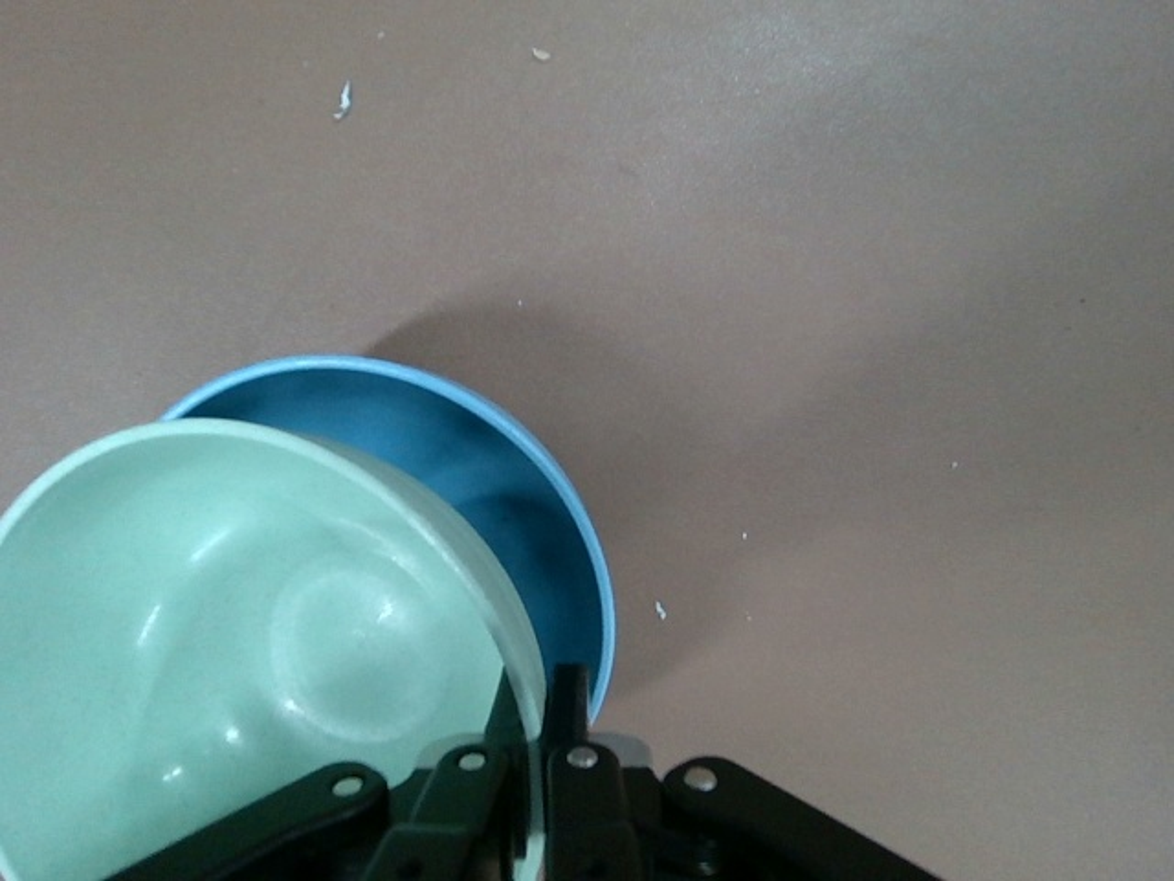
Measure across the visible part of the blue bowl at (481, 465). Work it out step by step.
Real span ≈ 11.7 cm
Edge pixels: (259, 364), (614, 609)
Span in the image = √((614 - 259)² + (609 - 364)²) = 431 px
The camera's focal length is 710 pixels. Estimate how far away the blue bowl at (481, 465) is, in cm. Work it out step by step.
Distance from the camera = focal length · real span / span in the image = 710 · 11.7 / 431 = 19.3 cm
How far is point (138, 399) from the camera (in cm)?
21.6
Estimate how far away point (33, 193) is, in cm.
20.5
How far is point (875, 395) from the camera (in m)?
0.22
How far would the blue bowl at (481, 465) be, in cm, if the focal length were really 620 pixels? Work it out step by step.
Distance from the camera = focal length · real span / span in the image = 620 · 11.7 / 431 = 16.8 cm
